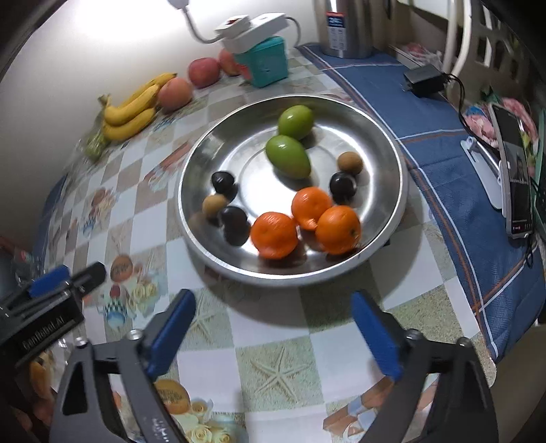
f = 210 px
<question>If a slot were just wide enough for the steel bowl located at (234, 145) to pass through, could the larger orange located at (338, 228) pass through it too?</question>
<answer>yes</answer>
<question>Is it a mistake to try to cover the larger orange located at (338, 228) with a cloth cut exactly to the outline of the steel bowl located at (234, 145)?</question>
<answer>no</answer>
